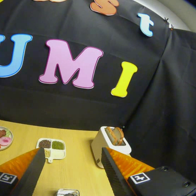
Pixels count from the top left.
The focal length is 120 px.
The vector from the tabletop seen at x=77, y=175 to the spot at pixel x=110, y=111 has a length of twenty-five inches.
Looking through the camera, the spot at pixel x=110, y=111 is about thirty-eight inches away.
Looking through the camera, the tabletop seen at x=77, y=175 is about seventeen inches away.
Measured point to point, the spot at pixel x=127, y=148 and the spot at pixel x=152, y=84 are thirty inches apart.
The z-distance from the camera to the spot at pixel x=127, y=148 is nineteen inches.
The range from the camera to the spot at pixel x=1, y=99 is twenty-three inches.
